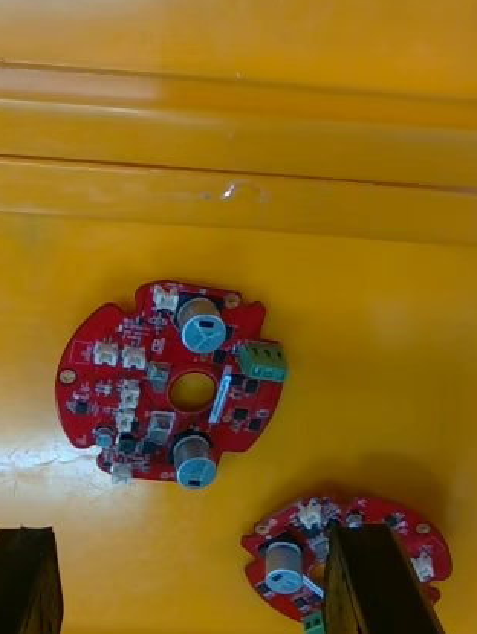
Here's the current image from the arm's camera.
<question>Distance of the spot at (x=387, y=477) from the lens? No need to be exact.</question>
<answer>11 in</answer>
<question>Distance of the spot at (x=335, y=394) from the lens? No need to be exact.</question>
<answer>10 in</answer>
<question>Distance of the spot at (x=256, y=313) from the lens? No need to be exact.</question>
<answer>9 in</answer>
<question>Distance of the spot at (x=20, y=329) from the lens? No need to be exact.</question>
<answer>9 in</answer>
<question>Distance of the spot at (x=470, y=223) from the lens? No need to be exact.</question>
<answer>7 in</answer>
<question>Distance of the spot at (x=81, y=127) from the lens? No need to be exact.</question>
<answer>6 in</answer>
